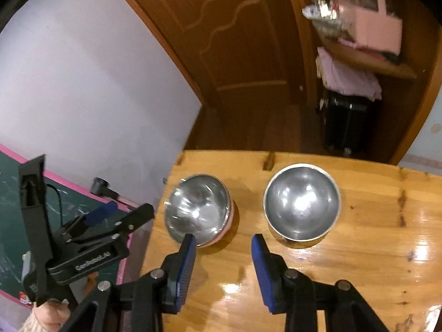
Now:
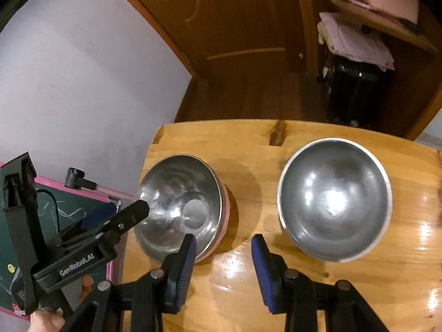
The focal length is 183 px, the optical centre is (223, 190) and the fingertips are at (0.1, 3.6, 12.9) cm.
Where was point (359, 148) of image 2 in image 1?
[319, 171]
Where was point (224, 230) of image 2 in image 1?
[227, 227]
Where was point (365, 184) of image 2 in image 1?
[323, 195]
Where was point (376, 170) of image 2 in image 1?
[331, 186]
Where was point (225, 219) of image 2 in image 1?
[229, 220]
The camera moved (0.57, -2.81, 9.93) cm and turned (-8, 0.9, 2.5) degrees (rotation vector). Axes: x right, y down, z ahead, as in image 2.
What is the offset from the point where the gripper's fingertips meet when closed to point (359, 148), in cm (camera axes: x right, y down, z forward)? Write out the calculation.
Same point in image 1: (319, 171)
Lens distortion: too large to triangulate
Depth by eye ≈ 13.2 cm
Right of the camera ≈ 12.6 cm
Down from the camera ≈ -3.9 cm
Offset = (right, down, depth) - fingertips = (12.6, -3.9, 13.2) - (0.1, 3.6, 12.9) = (12.5, -7.5, 0.3) cm
If I closed now, would that point be between the fingertips? no
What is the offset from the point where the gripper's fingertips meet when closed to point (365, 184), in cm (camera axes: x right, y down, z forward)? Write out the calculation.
Same point in image 1: (323, 195)
Lens distortion: too large to triangulate
Depth by eye ≈ 13.4 cm
Right of the camera ≈ 13.3 cm
Down from the camera ≈ -0.5 cm
Offset = (right, down, depth) - fingertips = (13.3, -0.5, 13.4) - (0.1, 3.6, 12.9) = (13.2, -4.1, 0.5) cm
If I closed now, would that point be between the fingertips? no
